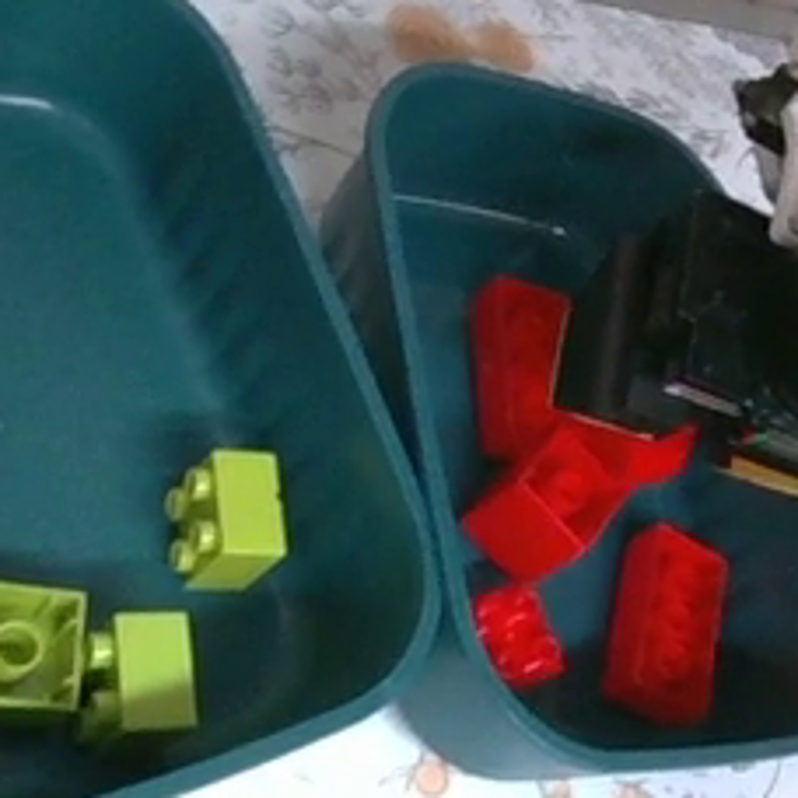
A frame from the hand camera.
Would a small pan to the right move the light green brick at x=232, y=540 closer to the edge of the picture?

Yes

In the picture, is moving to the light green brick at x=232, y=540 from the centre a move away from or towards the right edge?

Away from

